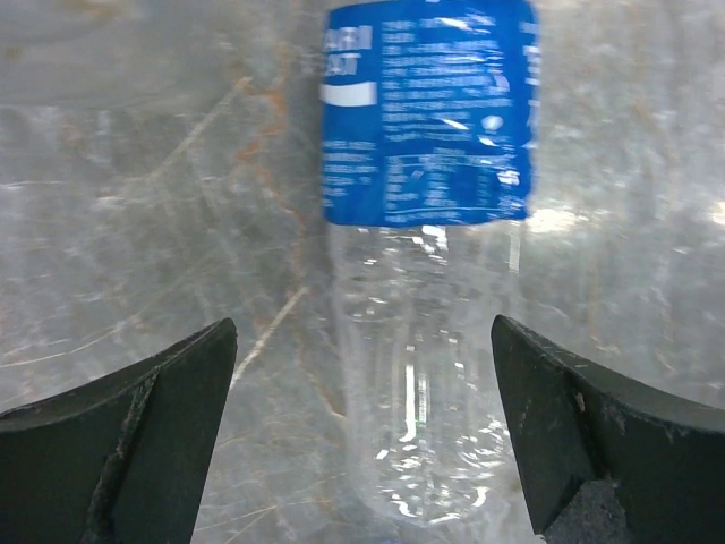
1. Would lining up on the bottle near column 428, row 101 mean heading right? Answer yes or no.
Yes.
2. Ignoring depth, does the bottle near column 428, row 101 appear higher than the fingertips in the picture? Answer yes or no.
Yes.
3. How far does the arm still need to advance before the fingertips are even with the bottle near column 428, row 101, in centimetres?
3
